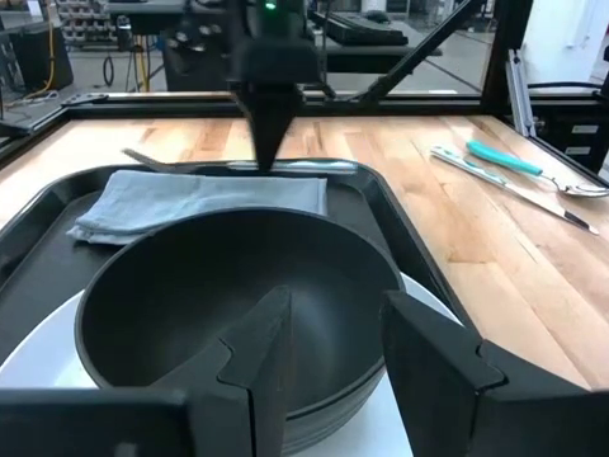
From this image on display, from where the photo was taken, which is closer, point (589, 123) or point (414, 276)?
point (414, 276)

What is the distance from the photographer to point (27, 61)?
3.428m

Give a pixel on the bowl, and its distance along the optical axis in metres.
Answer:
[234, 298], 0.265 metres

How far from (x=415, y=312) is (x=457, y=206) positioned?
1.247ft

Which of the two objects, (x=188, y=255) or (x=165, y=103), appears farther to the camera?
(x=165, y=103)

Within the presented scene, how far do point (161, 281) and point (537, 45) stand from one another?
377.2cm

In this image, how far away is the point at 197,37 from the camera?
0.325 m

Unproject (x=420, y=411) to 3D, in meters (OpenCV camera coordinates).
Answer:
(0.023, 0.036, 0.080)

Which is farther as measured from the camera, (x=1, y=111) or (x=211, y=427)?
(x=1, y=111)

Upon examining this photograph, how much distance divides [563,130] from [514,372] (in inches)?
31.32

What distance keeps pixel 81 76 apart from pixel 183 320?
4109mm

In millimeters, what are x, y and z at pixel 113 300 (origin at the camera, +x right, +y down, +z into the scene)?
(-96, 36, 205)

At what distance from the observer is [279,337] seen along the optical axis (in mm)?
79

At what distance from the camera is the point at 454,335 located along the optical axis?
7.6 centimetres

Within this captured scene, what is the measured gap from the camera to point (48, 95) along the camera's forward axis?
11.316 feet

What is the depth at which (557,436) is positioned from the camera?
44 millimetres

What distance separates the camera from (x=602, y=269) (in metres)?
0.347

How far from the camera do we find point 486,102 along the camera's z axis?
699mm
